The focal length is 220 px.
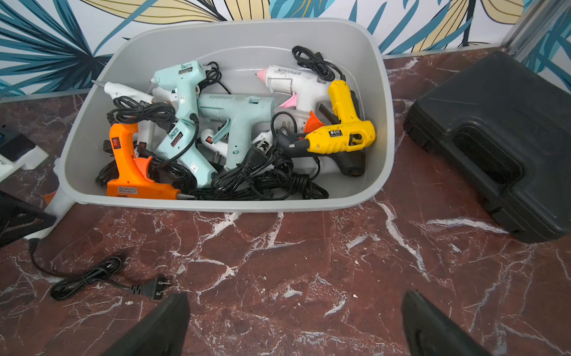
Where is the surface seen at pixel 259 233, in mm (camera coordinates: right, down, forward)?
(-40, 78, 347)

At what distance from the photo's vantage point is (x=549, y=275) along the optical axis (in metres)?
0.281

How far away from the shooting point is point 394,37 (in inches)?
18.06

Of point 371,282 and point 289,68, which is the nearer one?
point 371,282

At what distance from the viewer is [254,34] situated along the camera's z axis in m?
0.423

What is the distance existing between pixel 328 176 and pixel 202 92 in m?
0.305

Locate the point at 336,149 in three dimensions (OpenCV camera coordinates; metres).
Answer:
(0.071, -0.036, 0.310)

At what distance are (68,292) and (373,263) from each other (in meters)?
0.434

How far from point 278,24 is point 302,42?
0.169ft

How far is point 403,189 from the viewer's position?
1.141 ft

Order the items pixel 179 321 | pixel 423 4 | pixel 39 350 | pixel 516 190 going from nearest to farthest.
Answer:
pixel 179 321, pixel 516 190, pixel 39 350, pixel 423 4

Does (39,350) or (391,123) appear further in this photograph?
(39,350)

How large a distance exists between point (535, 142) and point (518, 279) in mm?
169

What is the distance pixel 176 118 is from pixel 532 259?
547mm

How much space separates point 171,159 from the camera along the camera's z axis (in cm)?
34.4

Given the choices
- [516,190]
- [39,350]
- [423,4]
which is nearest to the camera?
[516,190]

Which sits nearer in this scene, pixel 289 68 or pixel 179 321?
pixel 179 321

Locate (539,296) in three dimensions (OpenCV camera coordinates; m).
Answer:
(0.320, 0.139, 0.274)

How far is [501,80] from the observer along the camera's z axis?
1.079 ft

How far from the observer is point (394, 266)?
12.08 inches

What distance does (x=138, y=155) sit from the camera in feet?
1.163

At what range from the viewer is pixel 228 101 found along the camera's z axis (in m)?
0.386

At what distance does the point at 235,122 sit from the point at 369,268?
11.39 inches
